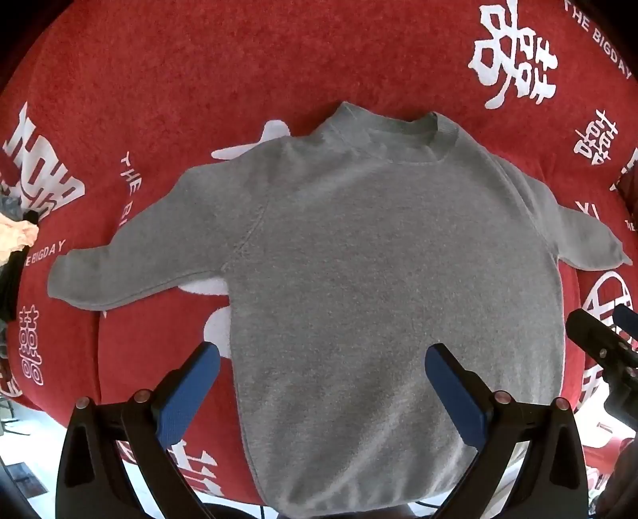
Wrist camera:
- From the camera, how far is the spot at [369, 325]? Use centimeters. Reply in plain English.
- The spot at [369, 325] sits about 21.8 cm away.
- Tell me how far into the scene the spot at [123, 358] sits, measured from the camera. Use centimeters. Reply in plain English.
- Looks like 21.3 cm.
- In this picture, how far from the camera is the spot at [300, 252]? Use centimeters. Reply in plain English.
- It's roughly 23.8 cm from the lens.
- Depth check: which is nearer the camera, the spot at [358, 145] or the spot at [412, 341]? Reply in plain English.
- The spot at [412, 341] is closer.
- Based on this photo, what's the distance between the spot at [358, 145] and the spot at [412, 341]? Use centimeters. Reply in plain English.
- Looks like 23.8 cm.
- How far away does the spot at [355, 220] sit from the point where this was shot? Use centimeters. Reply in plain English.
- The depth is 25.3 cm.
